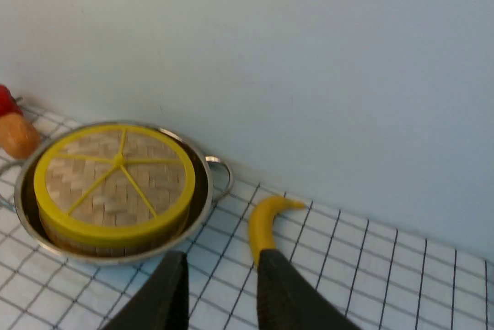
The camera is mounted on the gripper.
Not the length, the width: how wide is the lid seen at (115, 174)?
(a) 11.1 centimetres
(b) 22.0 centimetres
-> b
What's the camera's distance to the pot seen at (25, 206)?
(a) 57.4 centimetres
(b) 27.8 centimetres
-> a
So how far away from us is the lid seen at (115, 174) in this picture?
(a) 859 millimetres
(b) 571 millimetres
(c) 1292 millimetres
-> b
